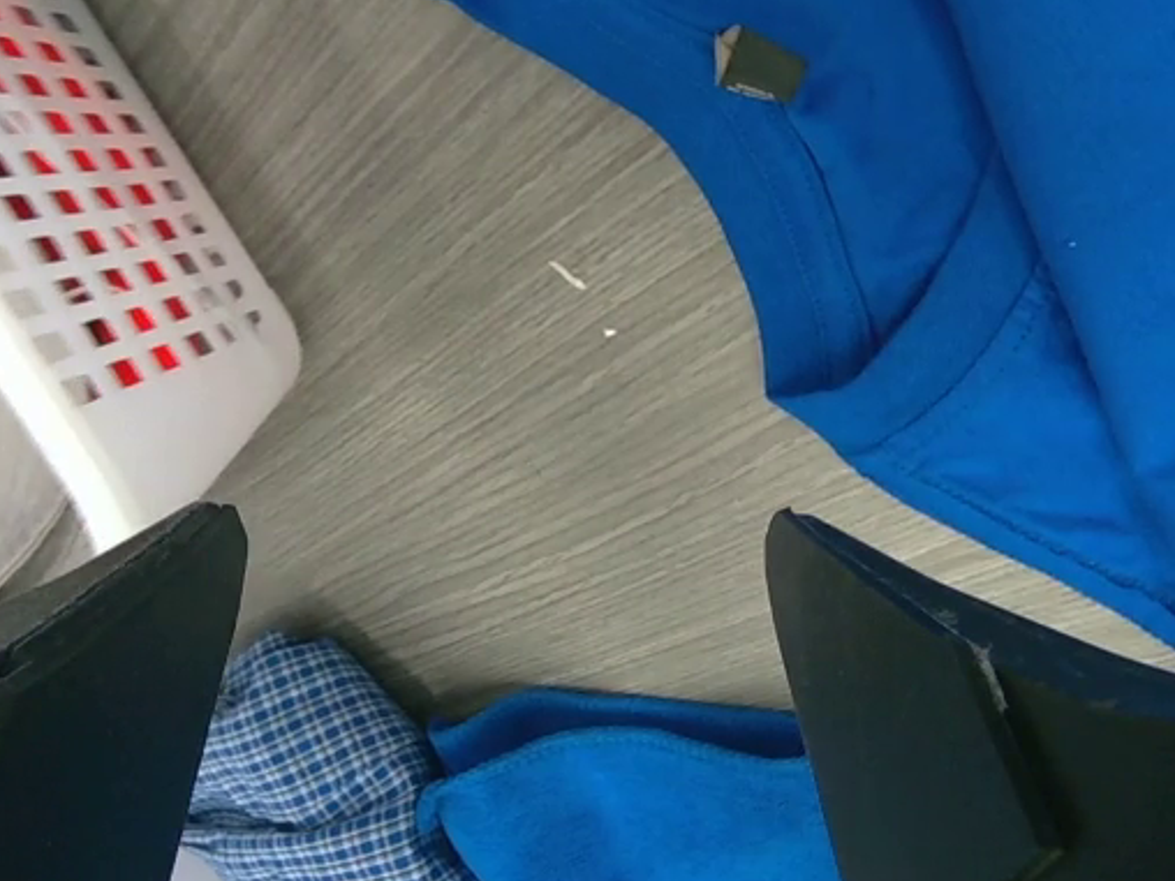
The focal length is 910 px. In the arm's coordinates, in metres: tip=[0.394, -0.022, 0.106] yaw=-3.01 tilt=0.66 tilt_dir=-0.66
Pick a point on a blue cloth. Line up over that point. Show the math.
Blue cloth: at (653, 828)
Going straight down, the gripper lands at: (683, 349)
Error right in the image ≈ 0.006 m, after correcting for the viewing angle (in raw pixels, the point is left of the landing spot)
Error up in the image ≈ -0.149 m
Image right, in the arm's axes = (cos(yaw), sin(yaw)) = (cos(-3.01), sin(-3.01)) = (-0.991, -0.131)
Image up, in the arm's axes = (-sin(yaw), cos(yaw)) = (0.131, -0.991)
Move = error right × image right + error up × image up = 0.006 × (-0.991, -0.131) + (-0.149) × (0.131, -0.991) = (-0.025, 0.147) m
Target = tip + move = (0.394, -0.022) + (-0.025, 0.147) = (0.369, 0.125) m
Distance to move = √((-0.025)² + 0.147²) = 0.149 m
Already lined up (within 0.02 m)? 0.149 ≥ 0.02, so no
